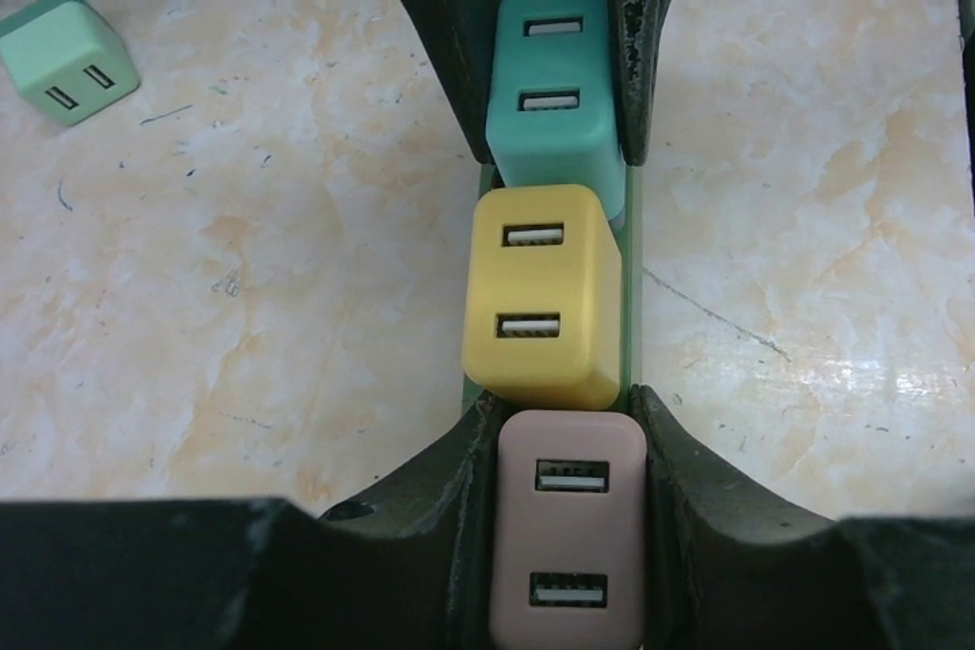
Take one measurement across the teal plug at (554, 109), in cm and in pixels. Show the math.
Physical size ≈ 2.5 cm
Edges: (488, 109), (614, 109)
Size in the image = 614 − 488 = 126 px
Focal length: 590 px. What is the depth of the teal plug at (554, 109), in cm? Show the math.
Distance = focal length × physical size / size in the image = 590 × 2.5 / 126 = 11.7 cm
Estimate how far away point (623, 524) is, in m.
0.10
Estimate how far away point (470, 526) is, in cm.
8.9
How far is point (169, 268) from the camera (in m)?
0.23
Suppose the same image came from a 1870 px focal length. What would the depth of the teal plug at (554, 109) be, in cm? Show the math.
Distance = focal length × physical size / size in the image = 1870 × 2.5 / 126 = 37.1 cm
